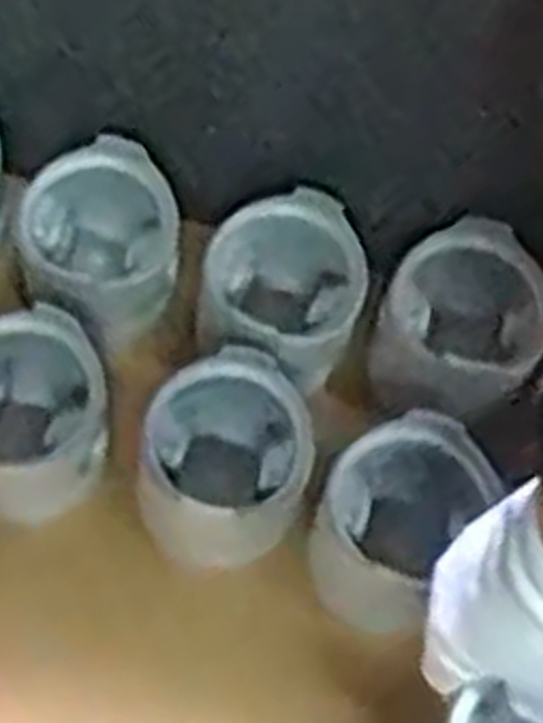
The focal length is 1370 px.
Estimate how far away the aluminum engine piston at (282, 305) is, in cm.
73.0
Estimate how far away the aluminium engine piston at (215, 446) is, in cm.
70.0
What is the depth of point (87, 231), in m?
0.714
